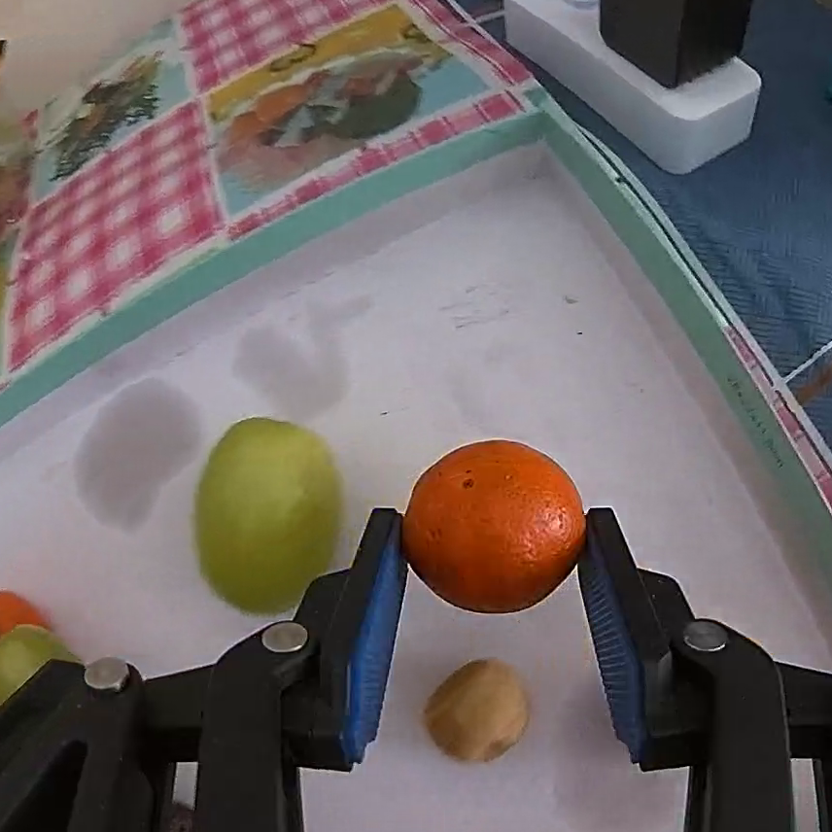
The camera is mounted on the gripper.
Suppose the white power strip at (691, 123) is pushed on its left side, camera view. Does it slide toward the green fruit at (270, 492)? no
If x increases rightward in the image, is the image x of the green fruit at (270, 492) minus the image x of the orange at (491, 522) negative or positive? negative
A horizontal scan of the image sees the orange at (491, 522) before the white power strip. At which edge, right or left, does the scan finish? right
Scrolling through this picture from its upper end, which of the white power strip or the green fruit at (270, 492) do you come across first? the white power strip
